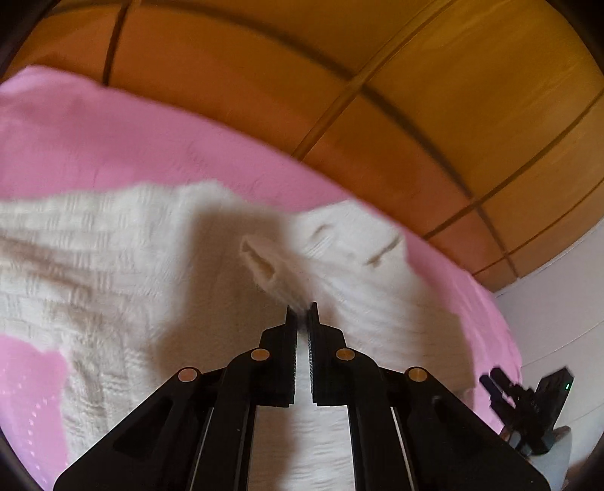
Okay, the cream knitted sweater at (113, 264) versus point (247, 194): which one's closer to the camera?
The cream knitted sweater at (113, 264).
closest to cam between point (270, 108) and point (439, 264)?
Point (270, 108).
Checking: how far is the cream knitted sweater at (113, 264) from point (439, 264)?
59.0 cm.
From the camera, how far is point (297, 190)?
29.8 cm.
With point (387, 382) as zero, what's the depth of point (138, 153)?
11.2 cm.
What's the distance from my viewpoint to point (450, 242)?
50.0 cm.
I'm wondering how far point (270, 108) is from point (138, 153).
17.8 cm.
